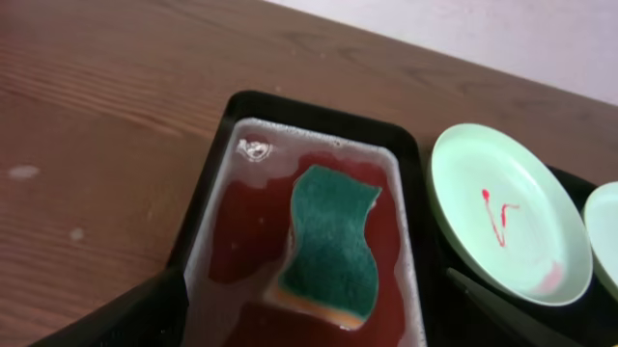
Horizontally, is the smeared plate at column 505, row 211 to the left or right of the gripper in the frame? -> right
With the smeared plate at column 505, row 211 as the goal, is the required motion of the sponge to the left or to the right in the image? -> right
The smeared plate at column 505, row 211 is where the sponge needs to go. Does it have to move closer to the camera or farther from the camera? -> farther
